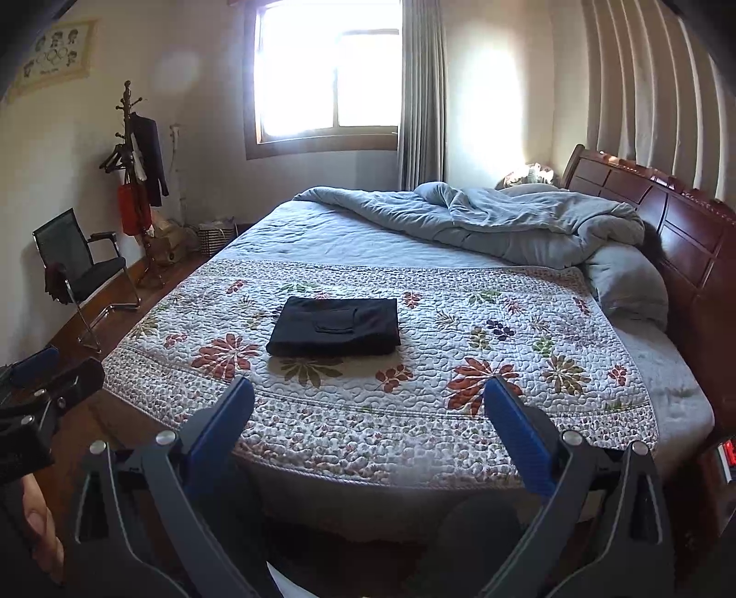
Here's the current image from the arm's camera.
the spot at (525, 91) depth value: 158 cm
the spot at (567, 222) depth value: 92 cm
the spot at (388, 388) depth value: 56 cm
